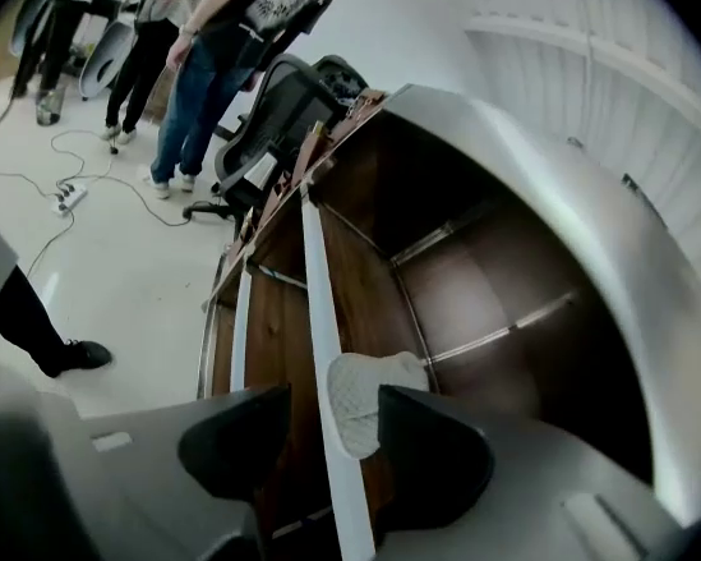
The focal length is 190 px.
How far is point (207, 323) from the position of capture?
64.2 cm

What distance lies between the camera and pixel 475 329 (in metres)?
0.454

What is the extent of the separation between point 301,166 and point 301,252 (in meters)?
0.256

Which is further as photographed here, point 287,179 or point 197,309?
point 197,309

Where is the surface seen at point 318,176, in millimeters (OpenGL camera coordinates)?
(-68, 231, -399)

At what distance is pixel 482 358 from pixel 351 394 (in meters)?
0.401

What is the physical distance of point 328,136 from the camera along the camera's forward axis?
17.69 inches

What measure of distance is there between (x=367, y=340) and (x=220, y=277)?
2.586 feet

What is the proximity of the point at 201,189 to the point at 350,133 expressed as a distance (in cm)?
135.7

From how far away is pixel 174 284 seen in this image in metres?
0.722

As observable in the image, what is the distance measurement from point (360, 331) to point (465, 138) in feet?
0.942

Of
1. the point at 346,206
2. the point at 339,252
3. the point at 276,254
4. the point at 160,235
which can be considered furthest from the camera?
the point at 160,235

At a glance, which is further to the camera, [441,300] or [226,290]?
[226,290]

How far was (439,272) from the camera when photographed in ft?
1.900

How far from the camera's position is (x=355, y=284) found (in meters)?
0.367

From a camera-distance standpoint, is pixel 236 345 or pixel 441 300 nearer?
pixel 236 345

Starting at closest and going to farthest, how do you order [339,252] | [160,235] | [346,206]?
[339,252] → [346,206] → [160,235]

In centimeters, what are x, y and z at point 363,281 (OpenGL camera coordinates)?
(2.7, -0.3, -39.9)

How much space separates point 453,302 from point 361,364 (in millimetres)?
406

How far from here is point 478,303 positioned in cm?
47.1

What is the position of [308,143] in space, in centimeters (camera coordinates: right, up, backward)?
(-9.9, 34.1, -41.9)

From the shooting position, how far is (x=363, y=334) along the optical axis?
302mm

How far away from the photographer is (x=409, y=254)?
672 mm
